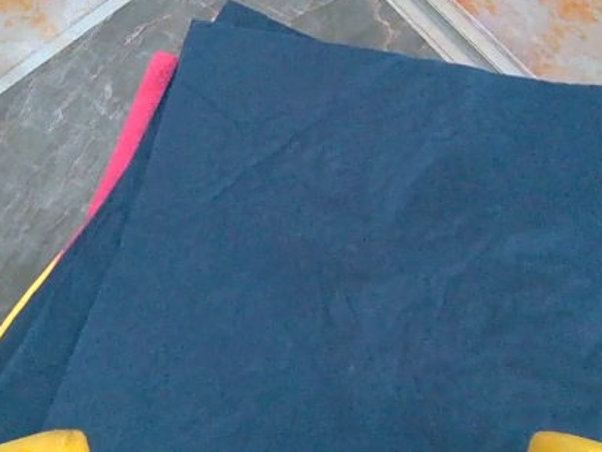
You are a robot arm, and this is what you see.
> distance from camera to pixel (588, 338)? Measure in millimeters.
195mm.
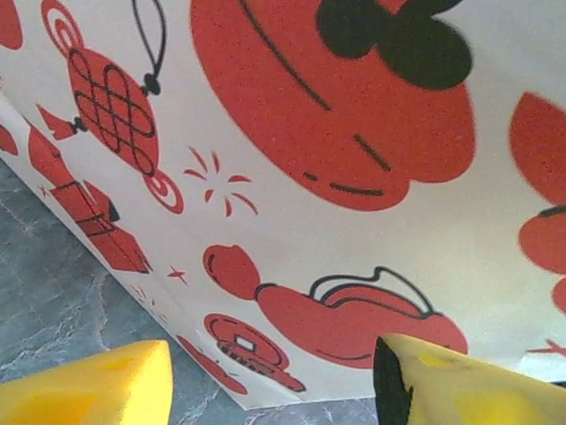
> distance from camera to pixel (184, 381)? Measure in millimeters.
239mm.
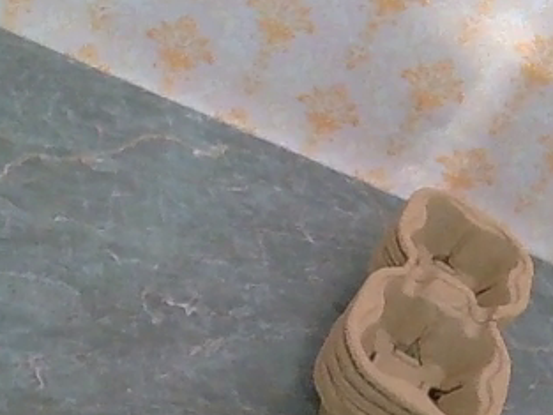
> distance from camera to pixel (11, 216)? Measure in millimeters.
470mm.
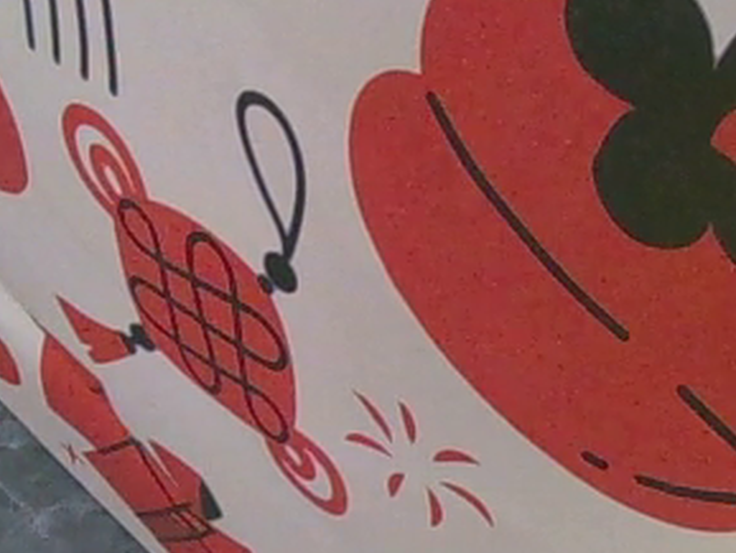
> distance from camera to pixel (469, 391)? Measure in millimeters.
119mm.
